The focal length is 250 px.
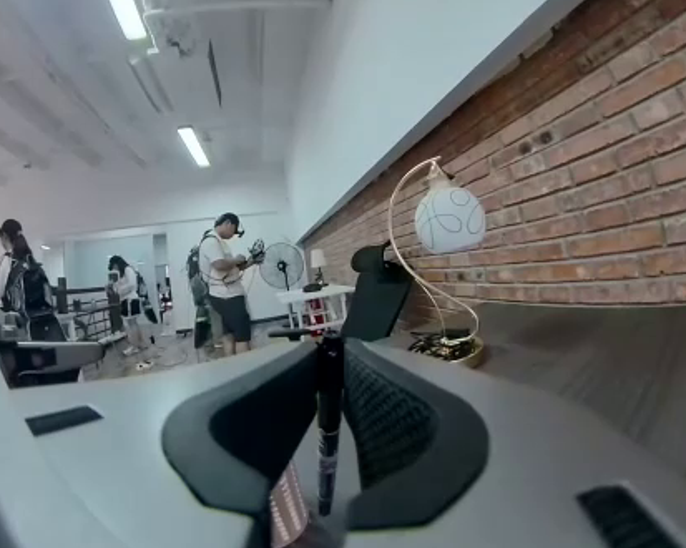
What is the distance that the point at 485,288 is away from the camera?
0.850 m

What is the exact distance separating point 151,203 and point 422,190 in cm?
521.9

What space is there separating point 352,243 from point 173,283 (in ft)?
12.971

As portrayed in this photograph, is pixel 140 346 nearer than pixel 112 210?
Yes

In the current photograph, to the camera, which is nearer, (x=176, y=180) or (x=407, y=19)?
(x=407, y=19)

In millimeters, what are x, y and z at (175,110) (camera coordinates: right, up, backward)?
(-1850, 1690, -2026)

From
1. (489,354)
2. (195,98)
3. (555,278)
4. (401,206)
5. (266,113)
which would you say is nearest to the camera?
(489,354)

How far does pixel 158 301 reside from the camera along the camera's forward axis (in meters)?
4.356

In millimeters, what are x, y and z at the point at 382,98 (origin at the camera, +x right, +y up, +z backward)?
(187, 778, -944)

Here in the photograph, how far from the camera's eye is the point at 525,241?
0.655m

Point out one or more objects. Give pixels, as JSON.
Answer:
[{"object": "pen", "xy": [328, 440]}, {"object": "holder", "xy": [289, 505]}]

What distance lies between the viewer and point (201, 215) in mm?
4374

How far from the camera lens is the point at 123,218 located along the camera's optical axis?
3953mm

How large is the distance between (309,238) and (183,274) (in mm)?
2582

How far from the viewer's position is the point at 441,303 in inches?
44.05

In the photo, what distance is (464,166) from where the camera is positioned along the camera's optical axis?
2.630 ft

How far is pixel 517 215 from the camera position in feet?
2.168

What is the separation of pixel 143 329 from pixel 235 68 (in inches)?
158.91
